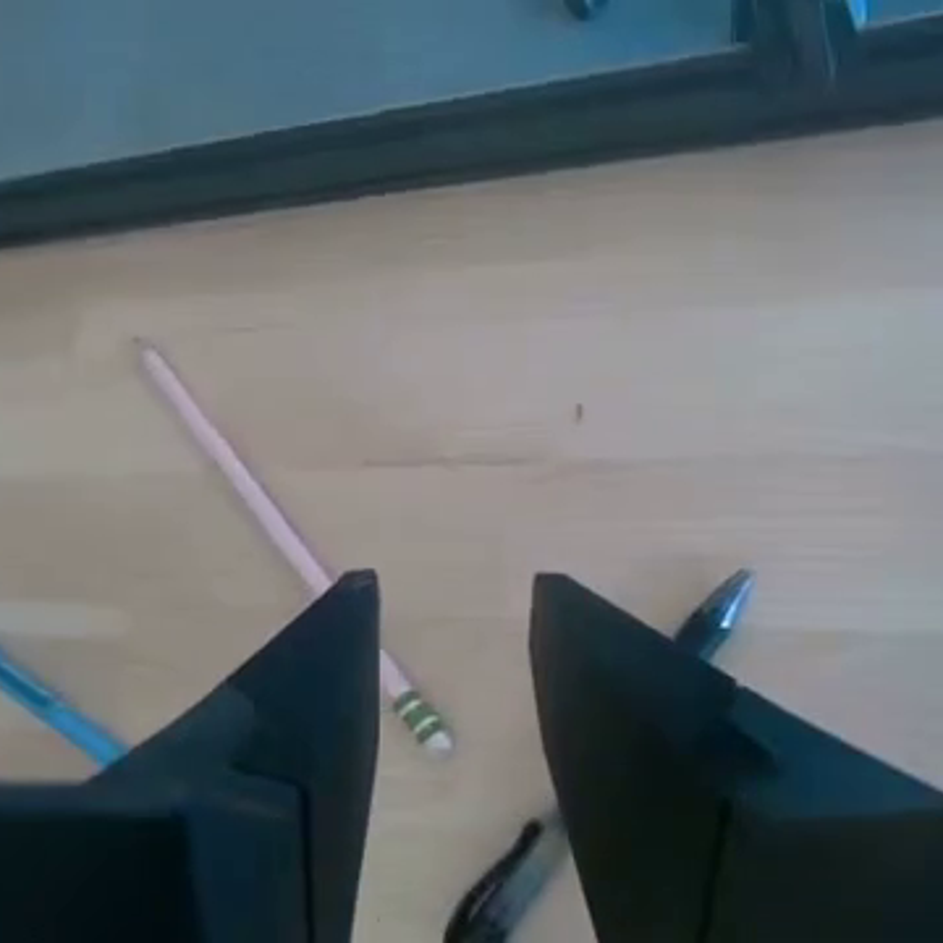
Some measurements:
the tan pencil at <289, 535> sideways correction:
left 4.1 cm
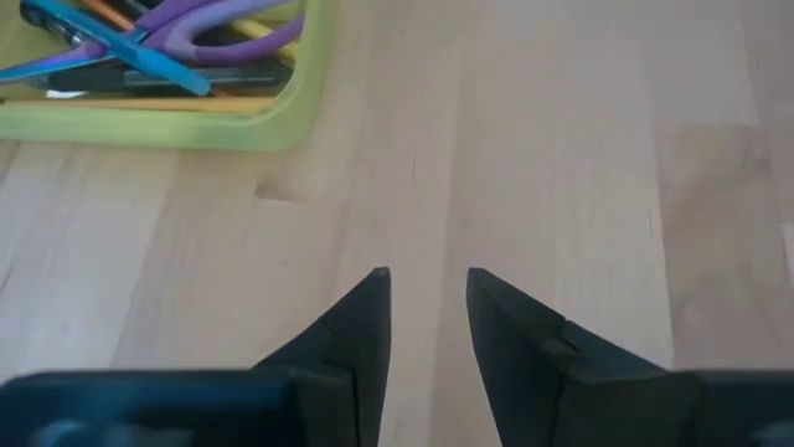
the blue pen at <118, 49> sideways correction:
left 15.2 cm
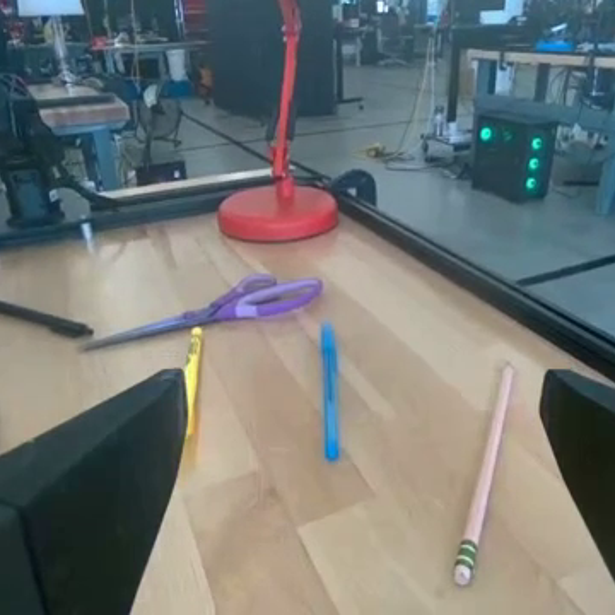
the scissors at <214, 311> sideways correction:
left 10.5 cm
